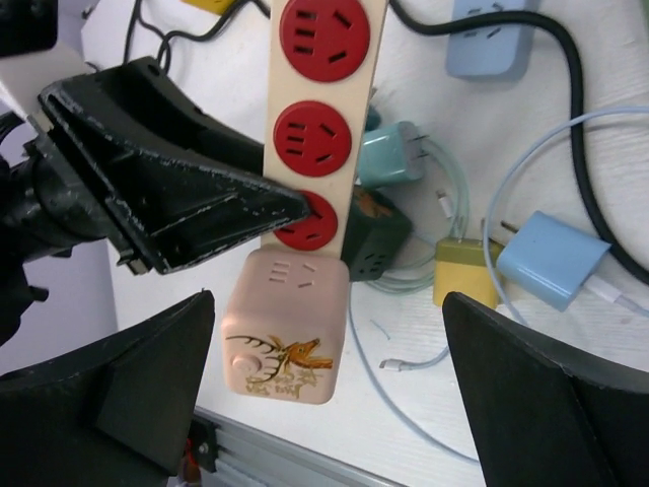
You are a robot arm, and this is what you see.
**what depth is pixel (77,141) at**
around 17.1 cm

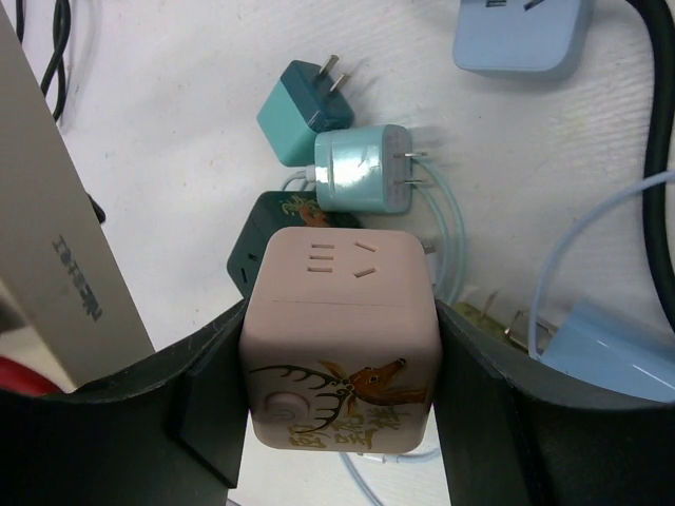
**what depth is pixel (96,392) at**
around 6.9 cm

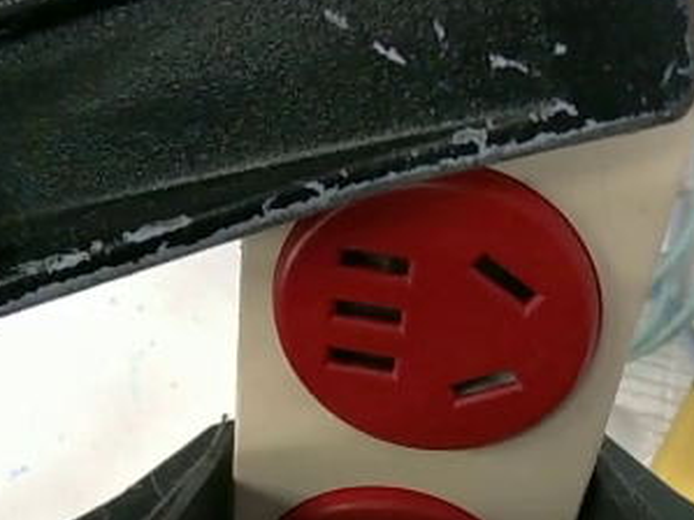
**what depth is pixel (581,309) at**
around 9.5 cm

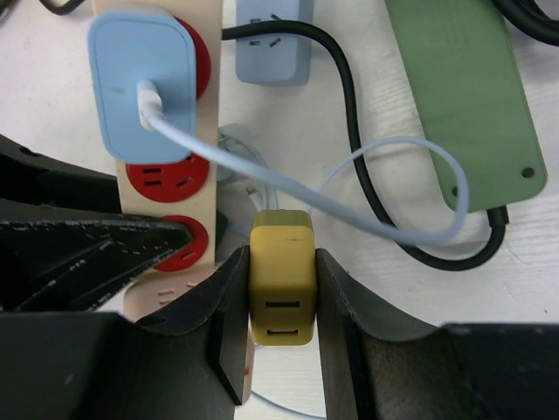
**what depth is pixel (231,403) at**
around 9.4 cm

